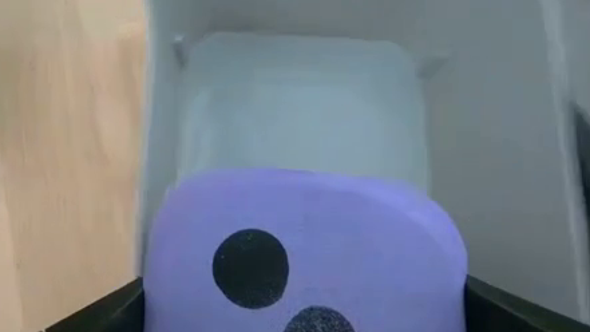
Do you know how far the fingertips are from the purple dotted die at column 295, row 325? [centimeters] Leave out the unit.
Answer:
1.3
